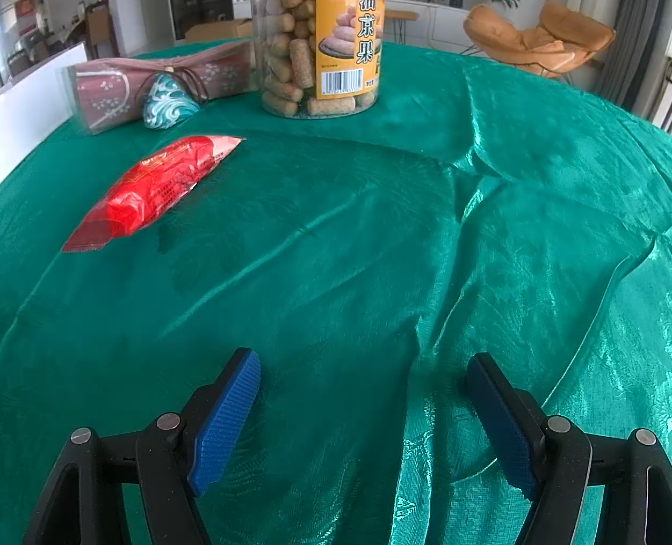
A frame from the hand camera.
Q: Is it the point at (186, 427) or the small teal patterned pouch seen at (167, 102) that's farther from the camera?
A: the small teal patterned pouch seen at (167, 102)
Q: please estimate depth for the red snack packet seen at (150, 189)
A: 16cm
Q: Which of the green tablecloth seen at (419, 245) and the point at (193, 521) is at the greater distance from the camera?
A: the green tablecloth seen at (419, 245)
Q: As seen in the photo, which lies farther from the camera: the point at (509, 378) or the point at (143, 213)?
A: the point at (143, 213)
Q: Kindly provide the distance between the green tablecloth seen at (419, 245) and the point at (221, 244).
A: 10cm
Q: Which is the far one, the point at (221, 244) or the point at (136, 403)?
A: the point at (221, 244)
